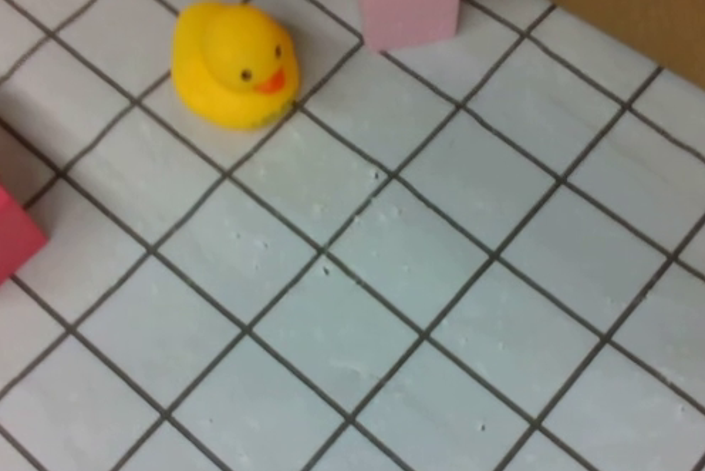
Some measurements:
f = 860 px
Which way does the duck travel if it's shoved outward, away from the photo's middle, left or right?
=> left
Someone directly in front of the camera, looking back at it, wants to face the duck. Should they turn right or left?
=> right
